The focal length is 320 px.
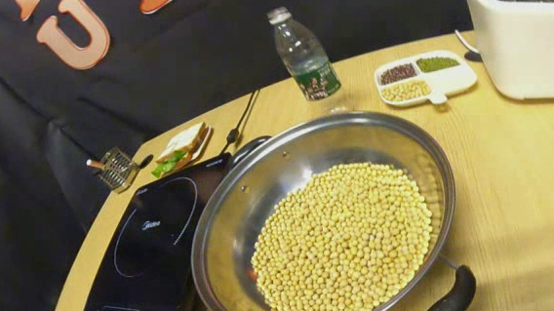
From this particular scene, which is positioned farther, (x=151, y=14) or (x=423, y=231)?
(x=151, y=14)

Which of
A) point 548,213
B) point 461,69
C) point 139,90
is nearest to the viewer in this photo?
point 548,213

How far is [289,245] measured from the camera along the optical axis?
1.012 ft

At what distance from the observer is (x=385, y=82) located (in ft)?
1.605

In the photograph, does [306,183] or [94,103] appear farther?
[94,103]

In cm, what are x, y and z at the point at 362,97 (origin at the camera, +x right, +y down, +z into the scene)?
(13.9, -11.3, 50.6)

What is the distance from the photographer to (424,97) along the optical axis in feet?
1.282

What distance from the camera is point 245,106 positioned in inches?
28.54

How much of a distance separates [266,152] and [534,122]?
32.5 centimetres

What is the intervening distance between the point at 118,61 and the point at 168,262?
2.189 feet

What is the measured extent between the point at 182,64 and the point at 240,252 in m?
0.620

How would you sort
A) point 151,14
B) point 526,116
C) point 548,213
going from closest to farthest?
point 548,213 → point 526,116 → point 151,14

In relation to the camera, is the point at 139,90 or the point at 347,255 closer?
the point at 347,255

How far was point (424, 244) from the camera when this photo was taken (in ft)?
0.716

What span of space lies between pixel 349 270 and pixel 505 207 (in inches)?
6.25

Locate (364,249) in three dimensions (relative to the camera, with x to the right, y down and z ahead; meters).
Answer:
(0.076, 0.092, 0.254)

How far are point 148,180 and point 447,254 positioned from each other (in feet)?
2.133

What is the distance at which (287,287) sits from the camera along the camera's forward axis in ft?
0.875

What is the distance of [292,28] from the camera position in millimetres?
389

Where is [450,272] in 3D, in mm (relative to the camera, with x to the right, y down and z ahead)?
(139, 103, 207)

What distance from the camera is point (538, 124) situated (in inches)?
10.59

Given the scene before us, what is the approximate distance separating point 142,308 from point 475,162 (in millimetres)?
425

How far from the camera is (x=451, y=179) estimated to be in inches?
7.94
